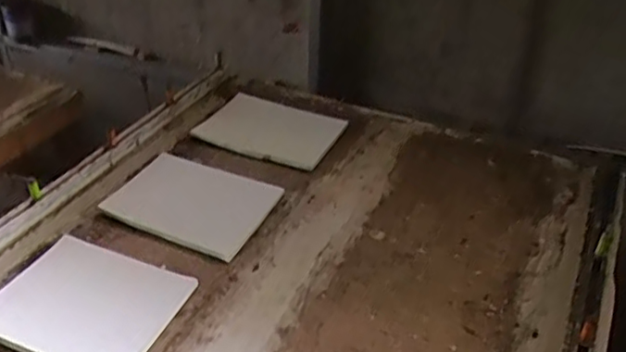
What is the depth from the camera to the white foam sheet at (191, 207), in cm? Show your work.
Edges: (99, 207), (283, 189)
Actual span across the view ≈ 33.3 cm
Span in the image = √((283 − 99)² + (207 − 189)²) = 185 px
Focal length ≈ 630 px
Depth = focal length × actual span / span in the image = 630 × 33.3 / 185 = 113.4 cm
